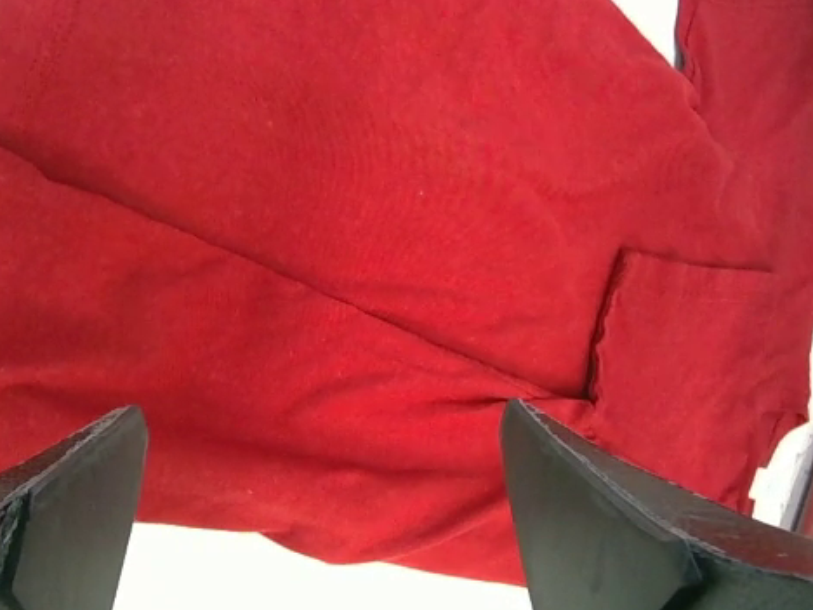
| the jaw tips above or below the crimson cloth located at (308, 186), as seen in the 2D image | below |
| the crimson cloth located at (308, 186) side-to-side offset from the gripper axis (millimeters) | 7 to the left |
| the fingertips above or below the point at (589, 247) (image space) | below |
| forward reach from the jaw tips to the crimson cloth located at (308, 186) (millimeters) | 165 |
